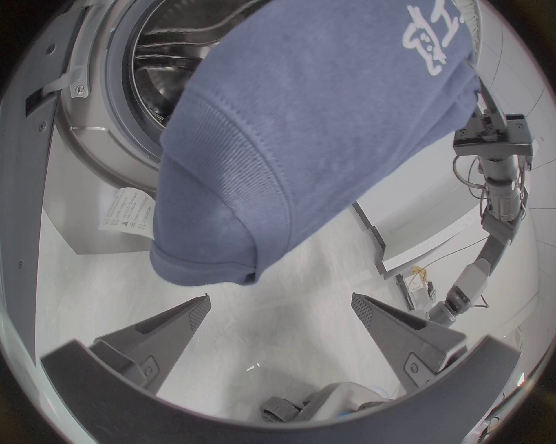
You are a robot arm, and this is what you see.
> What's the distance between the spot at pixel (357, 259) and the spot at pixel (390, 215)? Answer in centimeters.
144.3
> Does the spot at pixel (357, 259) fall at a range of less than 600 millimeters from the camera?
No
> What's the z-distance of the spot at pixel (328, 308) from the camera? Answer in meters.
0.686
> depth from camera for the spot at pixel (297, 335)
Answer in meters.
0.497
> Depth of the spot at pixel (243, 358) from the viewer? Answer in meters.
0.342
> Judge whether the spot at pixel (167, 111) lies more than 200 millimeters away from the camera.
Yes
